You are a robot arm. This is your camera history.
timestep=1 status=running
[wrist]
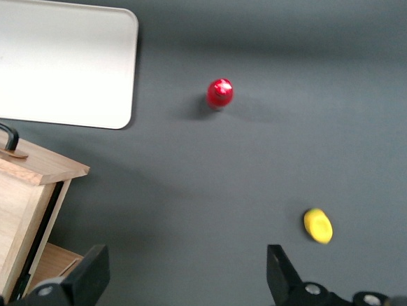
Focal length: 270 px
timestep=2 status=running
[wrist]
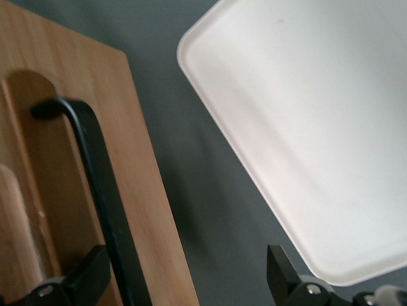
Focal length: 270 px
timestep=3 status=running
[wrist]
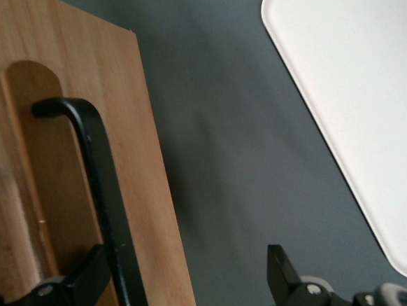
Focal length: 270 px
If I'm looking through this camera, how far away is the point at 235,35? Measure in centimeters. 35.1
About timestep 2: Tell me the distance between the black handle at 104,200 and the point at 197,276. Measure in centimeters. 33.0
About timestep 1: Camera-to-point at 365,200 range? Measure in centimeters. 66.3
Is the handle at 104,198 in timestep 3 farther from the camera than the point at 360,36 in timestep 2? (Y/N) N.
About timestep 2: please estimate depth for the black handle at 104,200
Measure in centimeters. 13.3
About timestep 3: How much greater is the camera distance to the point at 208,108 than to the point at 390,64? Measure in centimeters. 8.9
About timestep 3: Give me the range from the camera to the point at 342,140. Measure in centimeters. 32.1
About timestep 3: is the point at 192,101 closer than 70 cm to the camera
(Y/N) Y.
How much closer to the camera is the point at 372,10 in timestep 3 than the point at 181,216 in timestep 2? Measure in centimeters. 12.3
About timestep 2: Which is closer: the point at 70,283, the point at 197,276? point at 70,283
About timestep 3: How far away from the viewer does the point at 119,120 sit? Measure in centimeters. 19.5
